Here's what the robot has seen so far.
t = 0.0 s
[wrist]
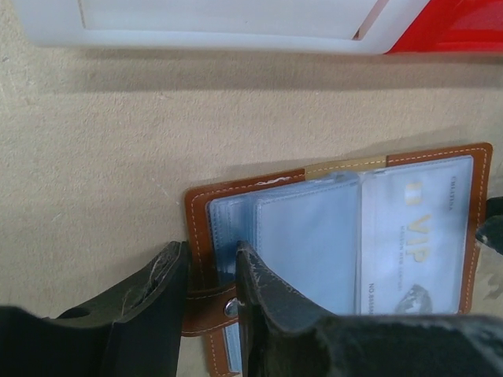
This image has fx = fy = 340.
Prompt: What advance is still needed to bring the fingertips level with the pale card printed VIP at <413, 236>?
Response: 2.1 cm forward.

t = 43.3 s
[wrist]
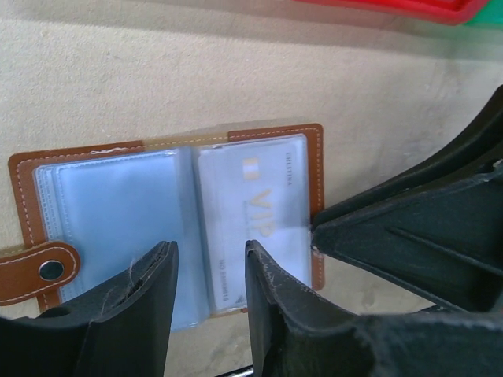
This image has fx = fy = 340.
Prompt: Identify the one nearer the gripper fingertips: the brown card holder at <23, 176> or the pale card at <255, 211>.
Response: The pale card is nearest.

